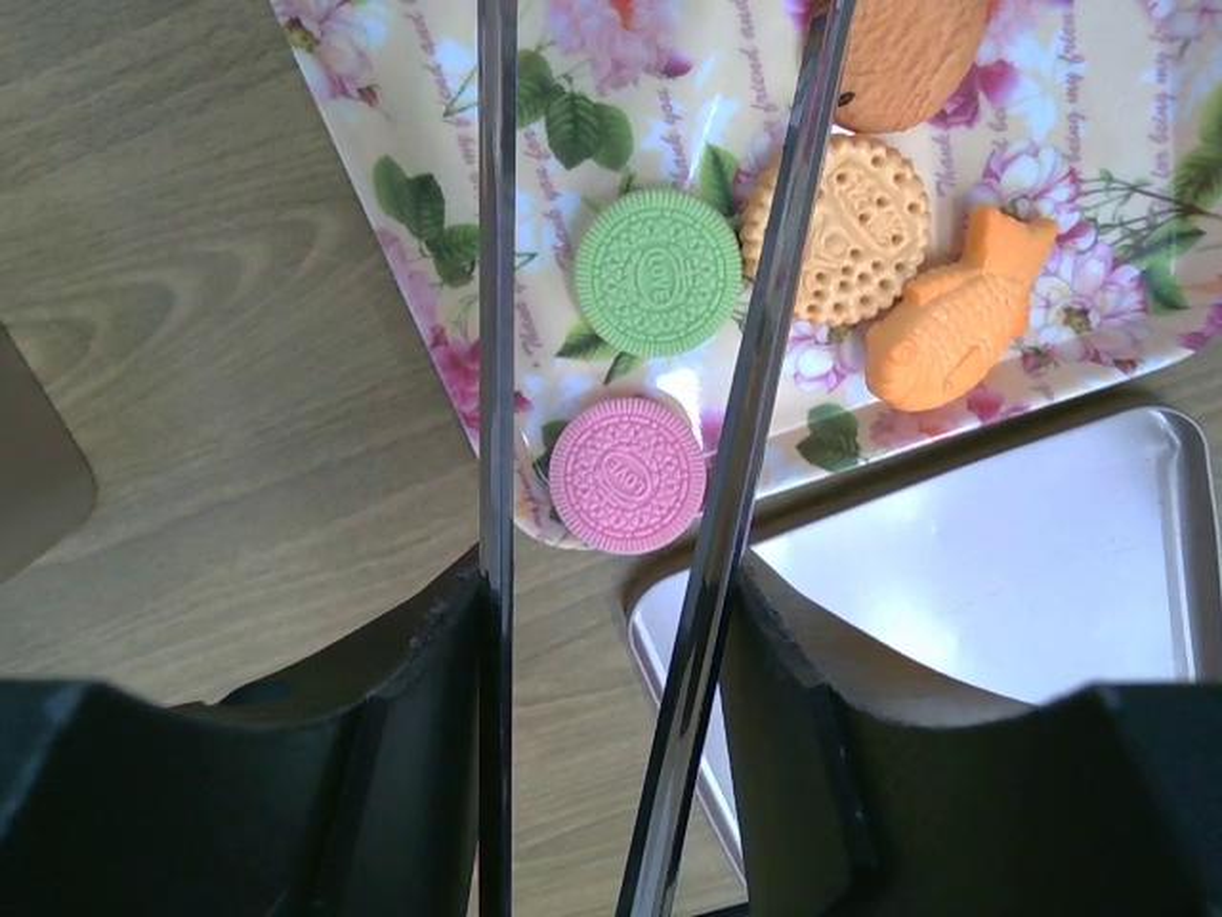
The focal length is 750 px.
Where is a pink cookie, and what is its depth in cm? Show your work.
Location: (625, 469)
Endpoints: (628, 398), (628, 553)
Span in pixels = 553 - 398 = 155 px
Physical span ≈ 4.4 cm
Depth = focal length · physical span / span in pixels = 750 · 4.4 / 155 = 21.3 cm
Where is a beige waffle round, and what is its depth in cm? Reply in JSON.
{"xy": [867, 239], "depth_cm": 19.0}
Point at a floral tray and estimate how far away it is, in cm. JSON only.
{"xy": [1083, 119], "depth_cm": 19.2}
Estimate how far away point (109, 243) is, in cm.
19.8
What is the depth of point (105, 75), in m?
0.182
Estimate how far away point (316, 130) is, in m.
0.189
